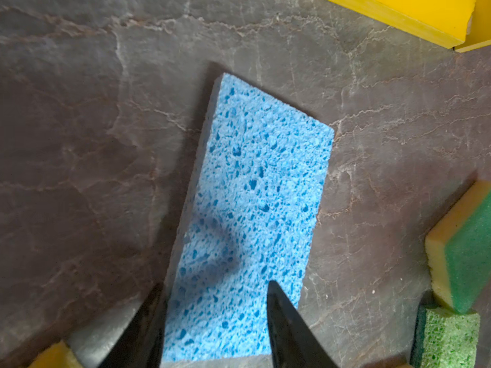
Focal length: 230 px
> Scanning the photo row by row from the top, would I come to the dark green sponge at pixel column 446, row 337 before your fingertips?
no
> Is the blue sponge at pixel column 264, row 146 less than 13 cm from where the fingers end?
yes
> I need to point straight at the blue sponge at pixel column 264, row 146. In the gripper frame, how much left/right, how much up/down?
2.3 cm right / 4.6 cm up
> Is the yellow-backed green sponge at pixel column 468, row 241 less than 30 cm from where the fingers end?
yes
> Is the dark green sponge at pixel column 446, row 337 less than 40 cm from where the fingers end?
yes
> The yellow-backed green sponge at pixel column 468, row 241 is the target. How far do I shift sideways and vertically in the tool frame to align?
22.1 cm right / 5.7 cm down
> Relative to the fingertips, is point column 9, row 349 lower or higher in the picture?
lower
